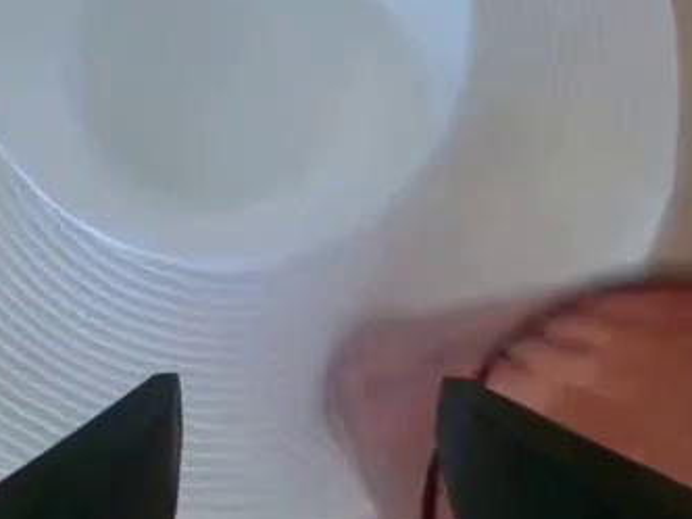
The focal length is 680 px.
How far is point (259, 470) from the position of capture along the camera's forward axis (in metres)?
0.269

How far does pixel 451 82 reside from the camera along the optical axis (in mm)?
308

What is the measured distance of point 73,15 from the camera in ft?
0.865

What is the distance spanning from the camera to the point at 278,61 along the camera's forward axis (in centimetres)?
28.7

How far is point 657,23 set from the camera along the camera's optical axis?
0.342 meters

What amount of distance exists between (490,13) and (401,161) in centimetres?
7.9

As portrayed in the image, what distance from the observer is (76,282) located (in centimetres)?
25.5

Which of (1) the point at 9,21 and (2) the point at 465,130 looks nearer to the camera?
(1) the point at 9,21

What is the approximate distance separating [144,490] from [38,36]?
9.15 inches

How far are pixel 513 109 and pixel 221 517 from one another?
216 millimetres

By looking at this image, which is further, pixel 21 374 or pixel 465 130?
pixel 465 130

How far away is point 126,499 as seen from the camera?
75 mm

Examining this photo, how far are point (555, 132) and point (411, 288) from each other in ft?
0.319

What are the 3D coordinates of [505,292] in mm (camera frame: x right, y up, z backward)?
(68, -15, -307)

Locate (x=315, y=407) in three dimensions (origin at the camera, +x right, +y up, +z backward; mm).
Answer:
(-13, -62, -279)

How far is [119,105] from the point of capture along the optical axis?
26.5cm

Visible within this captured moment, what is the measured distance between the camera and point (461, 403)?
0.322 feet

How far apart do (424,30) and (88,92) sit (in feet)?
0.480

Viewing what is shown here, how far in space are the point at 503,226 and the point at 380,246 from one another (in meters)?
0.057

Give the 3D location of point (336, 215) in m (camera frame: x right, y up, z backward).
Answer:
(-0.005, 0.018, -0.288)
